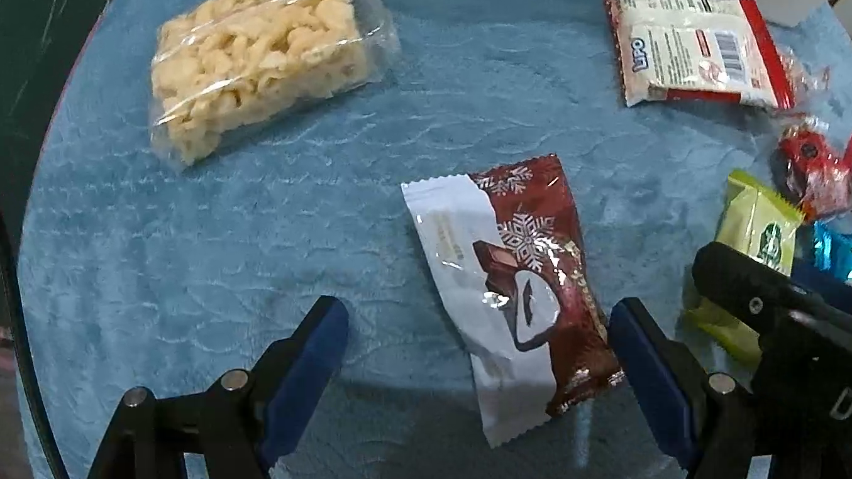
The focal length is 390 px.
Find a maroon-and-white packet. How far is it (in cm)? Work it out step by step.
Location: (499, 234)
Edges: (449, 315), (584, 269)
Apparent size = sqrt((584 - 449)**2 + (315 - 269)**2) = 143 px
Real size ~ 4.3 cm
Distance from the camera = focal length * real size / apparent size = 390 * 4.3 / 143 = 11.7 cm
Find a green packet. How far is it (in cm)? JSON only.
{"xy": [761, 223], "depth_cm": 12.0}
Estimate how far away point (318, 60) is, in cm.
11.7
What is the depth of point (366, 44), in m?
0.12
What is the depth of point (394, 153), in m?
0.13
